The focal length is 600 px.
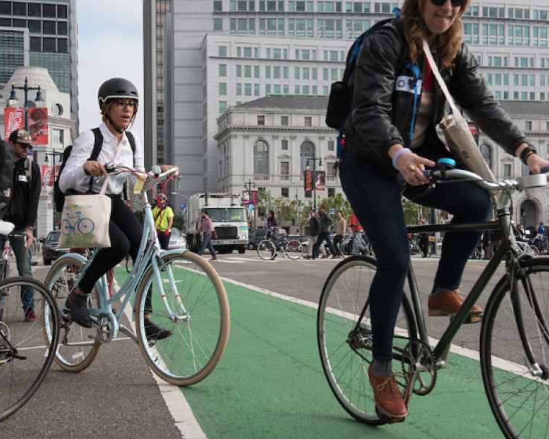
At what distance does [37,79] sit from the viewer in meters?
80.0

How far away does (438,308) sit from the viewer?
2.76 metres

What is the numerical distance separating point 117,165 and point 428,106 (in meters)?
2.00

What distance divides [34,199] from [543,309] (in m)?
6.15

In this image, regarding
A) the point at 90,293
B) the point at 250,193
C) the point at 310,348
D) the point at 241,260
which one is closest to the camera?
the point at 90,293

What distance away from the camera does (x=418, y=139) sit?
2811mm

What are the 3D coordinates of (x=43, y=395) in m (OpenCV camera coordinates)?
(-1.38, 1.05, 3.59)

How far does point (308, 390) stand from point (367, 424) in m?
0.70

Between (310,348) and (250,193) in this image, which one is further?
(250,193)

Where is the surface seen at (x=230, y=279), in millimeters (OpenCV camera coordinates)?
(-873, 1193, 11938)

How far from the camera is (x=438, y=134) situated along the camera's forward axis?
287 cm

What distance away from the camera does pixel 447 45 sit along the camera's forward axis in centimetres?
267

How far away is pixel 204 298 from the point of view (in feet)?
11.6

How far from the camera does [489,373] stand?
7.48 ft

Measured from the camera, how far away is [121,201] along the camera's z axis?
409 cm

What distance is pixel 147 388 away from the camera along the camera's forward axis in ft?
12.1

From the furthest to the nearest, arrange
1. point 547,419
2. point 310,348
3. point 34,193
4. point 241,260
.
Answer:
1. point 241,260
2. point 34,193
3. point 310,348
4. point 547,419

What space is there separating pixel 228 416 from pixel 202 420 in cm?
15

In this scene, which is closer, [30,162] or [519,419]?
[519,419]

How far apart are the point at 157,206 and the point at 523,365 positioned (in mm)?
2628

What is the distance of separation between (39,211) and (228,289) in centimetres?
7071

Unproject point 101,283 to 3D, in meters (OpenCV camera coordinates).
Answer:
(-1.15, 0.42, 4.00)

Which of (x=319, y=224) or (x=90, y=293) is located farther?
(x=319, y=224)
